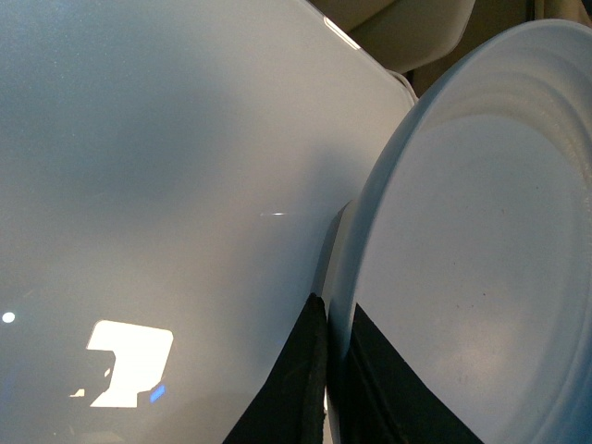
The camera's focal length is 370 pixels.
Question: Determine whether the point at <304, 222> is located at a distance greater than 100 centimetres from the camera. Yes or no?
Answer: No.

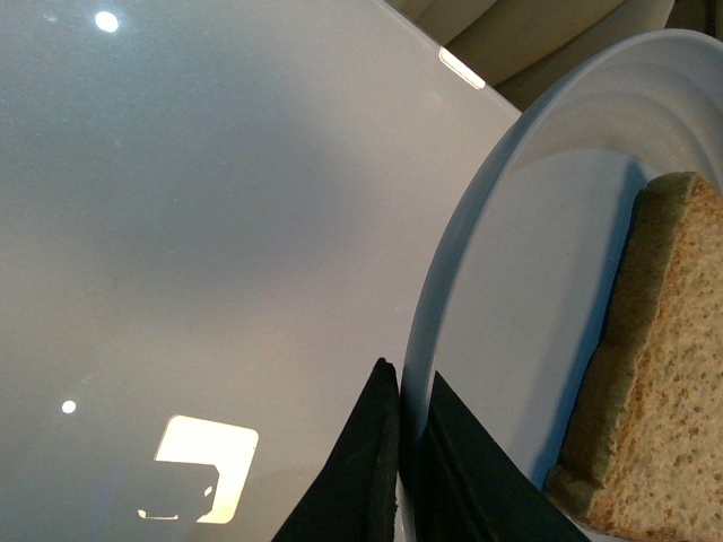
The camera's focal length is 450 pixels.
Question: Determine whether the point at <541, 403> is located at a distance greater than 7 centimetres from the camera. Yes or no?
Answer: Yes.

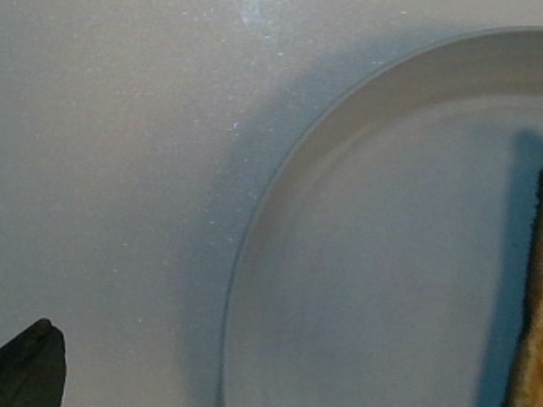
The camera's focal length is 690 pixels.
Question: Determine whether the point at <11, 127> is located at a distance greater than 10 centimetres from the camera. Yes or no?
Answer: Yes.

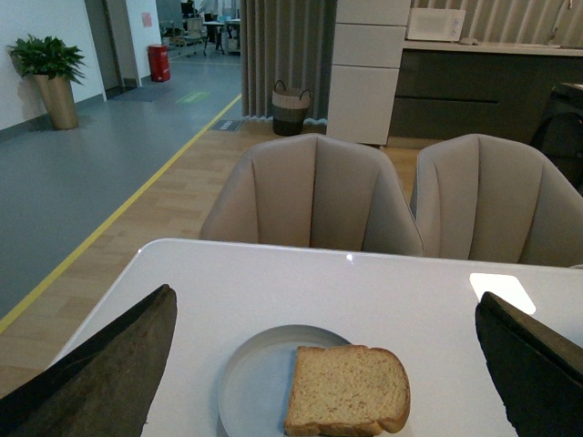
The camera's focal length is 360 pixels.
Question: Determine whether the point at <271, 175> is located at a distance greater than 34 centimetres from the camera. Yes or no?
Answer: Yes.

